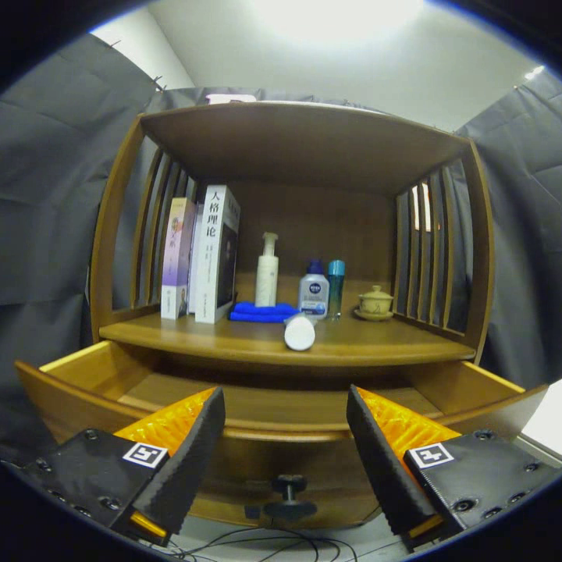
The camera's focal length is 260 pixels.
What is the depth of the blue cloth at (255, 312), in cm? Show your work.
Actual size ~ 12.3 cm
Opposite edges: (231, 312), (297, 313)
Size in the image = sqrt((297 - 231)**2 + (313 - 312)**2) = 66 px
Distance = focal length * actual size / size in the image = 260 * 12.3 / 66 = 48.5 cm
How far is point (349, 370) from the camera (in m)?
0.46
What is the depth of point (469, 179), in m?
0.30
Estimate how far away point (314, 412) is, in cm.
32.4
